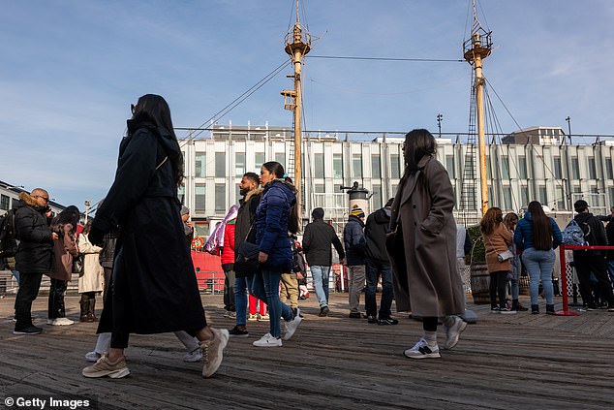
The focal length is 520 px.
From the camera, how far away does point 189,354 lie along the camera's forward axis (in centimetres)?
420

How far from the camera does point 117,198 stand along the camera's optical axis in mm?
3465

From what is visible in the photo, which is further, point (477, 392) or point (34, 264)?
point (34, 264)

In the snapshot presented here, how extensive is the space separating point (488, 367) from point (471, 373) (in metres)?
0.34

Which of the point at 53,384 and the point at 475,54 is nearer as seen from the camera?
the point at 53,384

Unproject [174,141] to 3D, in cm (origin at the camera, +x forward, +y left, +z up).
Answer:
(393, 100, 48)

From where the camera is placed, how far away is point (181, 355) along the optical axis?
4.60m

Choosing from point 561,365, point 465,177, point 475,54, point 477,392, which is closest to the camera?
point 477,392

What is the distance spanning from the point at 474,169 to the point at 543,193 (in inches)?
299

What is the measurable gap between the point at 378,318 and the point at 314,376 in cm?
458

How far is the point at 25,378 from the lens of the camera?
351cm

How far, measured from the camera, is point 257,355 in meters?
4.59

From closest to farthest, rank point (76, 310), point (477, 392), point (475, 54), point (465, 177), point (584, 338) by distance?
point (477, 392) < point (584, 338) < point (76, 310) < point (475, 54) < point (465, 177)

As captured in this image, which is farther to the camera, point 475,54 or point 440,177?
point 475,54

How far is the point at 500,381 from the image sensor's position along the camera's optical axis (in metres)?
3.48

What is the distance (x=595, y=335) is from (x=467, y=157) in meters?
45.8

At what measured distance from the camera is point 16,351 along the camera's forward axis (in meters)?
4.91

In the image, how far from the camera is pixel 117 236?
370cm

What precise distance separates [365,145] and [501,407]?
47830 millimetres

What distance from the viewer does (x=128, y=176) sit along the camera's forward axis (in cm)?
353

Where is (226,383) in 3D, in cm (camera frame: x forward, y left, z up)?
(336, 52, -115)

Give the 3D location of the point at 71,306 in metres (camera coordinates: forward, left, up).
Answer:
(12.36, 5.61, -2.42)

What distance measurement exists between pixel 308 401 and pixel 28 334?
5132 mm
